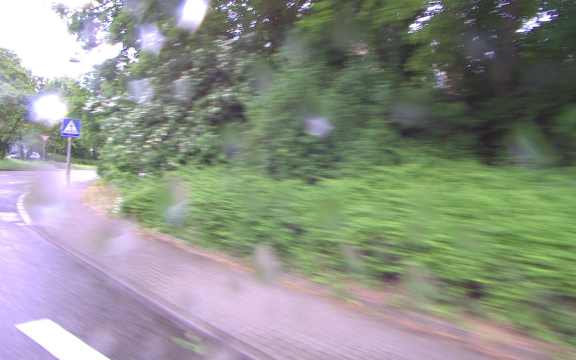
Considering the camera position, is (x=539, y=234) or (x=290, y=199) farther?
(x=290, y=199)

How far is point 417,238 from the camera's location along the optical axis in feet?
13.3

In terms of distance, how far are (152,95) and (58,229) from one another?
11.9ft

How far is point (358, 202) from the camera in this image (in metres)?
5.08

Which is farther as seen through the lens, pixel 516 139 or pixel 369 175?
pixel 516 139

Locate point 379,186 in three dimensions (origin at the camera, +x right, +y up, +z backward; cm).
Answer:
(138, -9, -532)

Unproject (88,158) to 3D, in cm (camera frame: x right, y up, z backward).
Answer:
(-3878, 394, -6874)

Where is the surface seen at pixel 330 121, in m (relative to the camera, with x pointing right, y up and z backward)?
(0.77, 1.00, -6.37)

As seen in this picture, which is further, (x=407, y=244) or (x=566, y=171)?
(x=566, y=171)

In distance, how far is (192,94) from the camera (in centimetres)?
867

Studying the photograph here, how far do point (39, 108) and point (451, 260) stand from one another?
30.7 metres

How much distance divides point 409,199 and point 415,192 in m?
0.24

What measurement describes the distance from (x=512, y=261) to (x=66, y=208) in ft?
36.9

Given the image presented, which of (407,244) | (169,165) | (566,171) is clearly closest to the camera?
(407,244)

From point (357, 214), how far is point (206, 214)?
2.86 m

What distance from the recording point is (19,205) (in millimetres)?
10354

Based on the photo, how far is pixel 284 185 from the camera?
589cm

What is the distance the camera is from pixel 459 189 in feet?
16.4

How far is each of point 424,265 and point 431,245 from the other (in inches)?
10.9

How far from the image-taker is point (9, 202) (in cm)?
1091

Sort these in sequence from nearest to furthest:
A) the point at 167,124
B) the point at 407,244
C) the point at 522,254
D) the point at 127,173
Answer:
the point at 522,254 → the point at 407,244 → the point at 167,124 → the point at 127,173

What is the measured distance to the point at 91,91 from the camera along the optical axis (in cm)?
1581

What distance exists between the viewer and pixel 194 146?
8434mm
